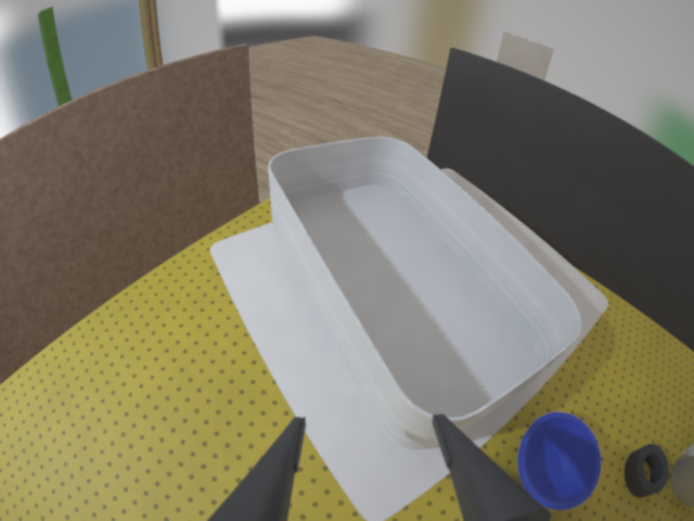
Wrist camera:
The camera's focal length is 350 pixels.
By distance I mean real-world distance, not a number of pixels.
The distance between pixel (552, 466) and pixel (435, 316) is 18.5 cm.
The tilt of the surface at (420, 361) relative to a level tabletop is 0 degrees.
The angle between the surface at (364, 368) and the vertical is 0 degrees.
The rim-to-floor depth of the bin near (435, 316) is 7.6 cm.
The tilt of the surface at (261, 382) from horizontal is 0 degrees.
